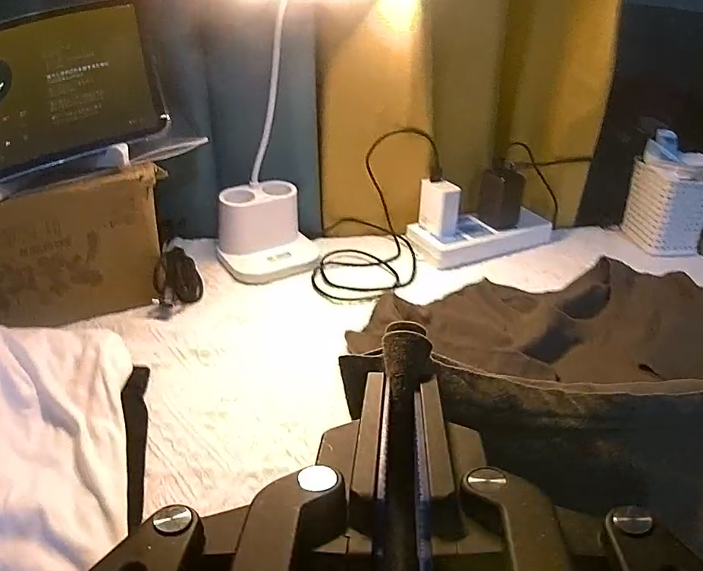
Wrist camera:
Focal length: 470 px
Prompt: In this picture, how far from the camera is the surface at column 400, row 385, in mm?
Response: That's 119 mm.

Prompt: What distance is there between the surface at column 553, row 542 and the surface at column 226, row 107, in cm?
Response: Best guess: 48.7 cm.

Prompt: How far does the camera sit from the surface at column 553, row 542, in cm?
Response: The depth is 5.9 cm.

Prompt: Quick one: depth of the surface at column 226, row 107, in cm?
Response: Maybe 45.6 cm.

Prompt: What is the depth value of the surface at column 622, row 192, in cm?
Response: Maybe 58.5 cm.

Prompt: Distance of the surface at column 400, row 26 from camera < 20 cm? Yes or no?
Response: No

